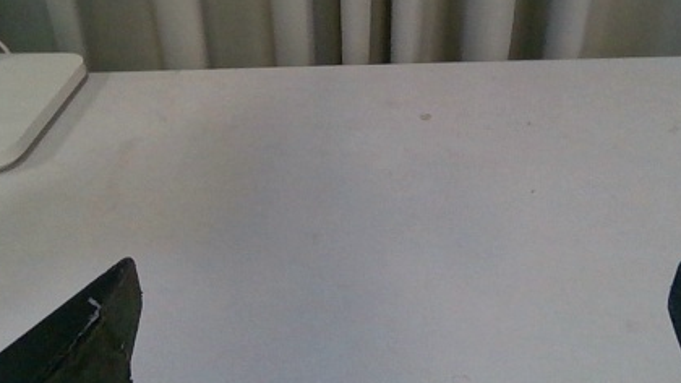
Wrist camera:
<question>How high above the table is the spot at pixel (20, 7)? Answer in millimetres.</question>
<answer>The spot at pixel (20, 7) is 43 mm above the table.</answer>
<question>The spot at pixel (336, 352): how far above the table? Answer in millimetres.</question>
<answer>Relative to the table, the height of the spot at pixel (336, 352) is 0 mm.</answer>
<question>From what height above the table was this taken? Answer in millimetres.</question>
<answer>The lens's height over the table is 241 mm.</answer>
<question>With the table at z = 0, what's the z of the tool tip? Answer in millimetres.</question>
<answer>The tool tip's height over the table is 171 mm.</answer>
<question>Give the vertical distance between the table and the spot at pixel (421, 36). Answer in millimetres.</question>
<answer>Relative to the table, the height of the spot at pixel (421, 36) is 17 mm.</answer>
